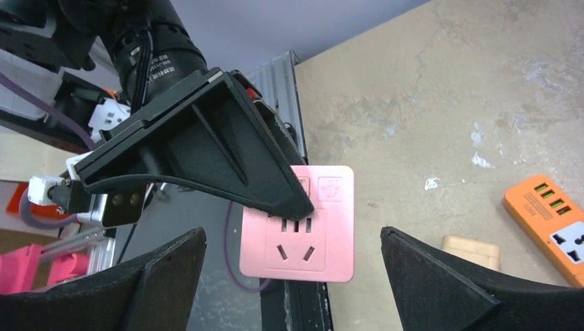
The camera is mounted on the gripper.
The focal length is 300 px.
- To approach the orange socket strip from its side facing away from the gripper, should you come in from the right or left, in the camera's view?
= right
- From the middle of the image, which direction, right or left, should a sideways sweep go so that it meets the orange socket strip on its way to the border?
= right
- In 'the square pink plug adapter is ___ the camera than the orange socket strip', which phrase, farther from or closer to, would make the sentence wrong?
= farther from
